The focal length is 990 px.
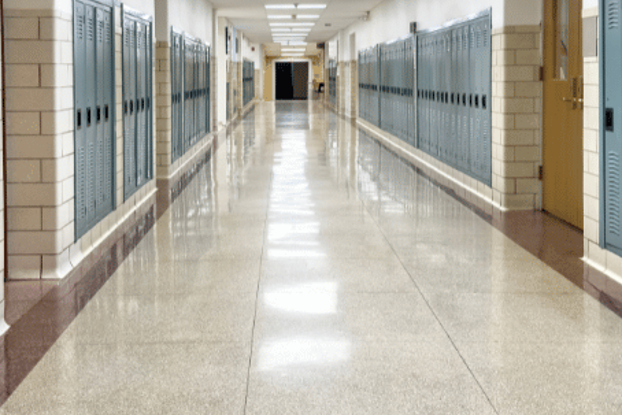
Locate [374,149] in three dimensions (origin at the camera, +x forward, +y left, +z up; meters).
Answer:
(16.55, -1.05, 0.96)

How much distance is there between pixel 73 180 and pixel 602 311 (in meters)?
3.45

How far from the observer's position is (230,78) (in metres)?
25.8

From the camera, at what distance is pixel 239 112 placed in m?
28.9

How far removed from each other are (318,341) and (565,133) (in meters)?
4.61

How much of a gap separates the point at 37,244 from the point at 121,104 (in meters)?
2.55

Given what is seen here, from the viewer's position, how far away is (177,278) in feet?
19.8

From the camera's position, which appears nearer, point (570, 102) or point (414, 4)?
point (570, 102)

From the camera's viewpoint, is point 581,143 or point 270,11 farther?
point 270,11

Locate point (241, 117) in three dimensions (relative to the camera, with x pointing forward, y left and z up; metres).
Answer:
(29.07, 2.03, 2.65)

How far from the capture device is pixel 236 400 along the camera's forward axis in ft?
12.4

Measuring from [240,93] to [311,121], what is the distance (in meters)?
3.58

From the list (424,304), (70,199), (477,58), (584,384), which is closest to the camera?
(584,384)

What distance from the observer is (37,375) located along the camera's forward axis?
4.09m

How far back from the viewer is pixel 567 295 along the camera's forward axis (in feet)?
18.5

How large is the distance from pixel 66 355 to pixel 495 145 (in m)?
6.09

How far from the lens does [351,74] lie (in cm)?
2663

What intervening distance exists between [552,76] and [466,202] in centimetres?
161

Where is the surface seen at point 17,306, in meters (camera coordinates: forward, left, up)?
(5.37, 1.60, -0.54)

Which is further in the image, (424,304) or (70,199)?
(70,199)

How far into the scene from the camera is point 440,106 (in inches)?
503

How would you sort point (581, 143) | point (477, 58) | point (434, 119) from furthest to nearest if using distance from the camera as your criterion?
point (434, 119) > point (477, 58) > point (581, 143)

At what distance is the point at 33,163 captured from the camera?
241 inches
